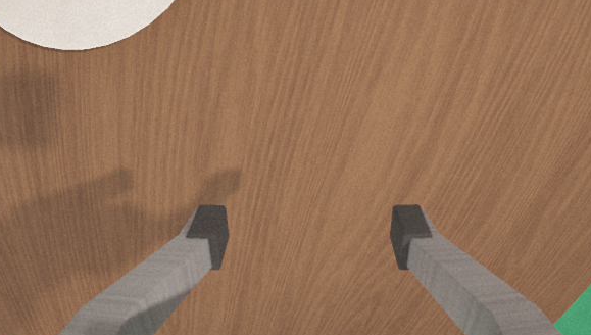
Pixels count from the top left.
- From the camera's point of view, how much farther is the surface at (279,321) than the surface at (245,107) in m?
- About 0.143 metres.
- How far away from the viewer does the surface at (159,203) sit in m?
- About 0.307 metres.
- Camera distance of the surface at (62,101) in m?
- About 0.252 metres.
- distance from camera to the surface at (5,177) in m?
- About 0.286 metres.
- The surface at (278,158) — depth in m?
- About 0.287 metres.
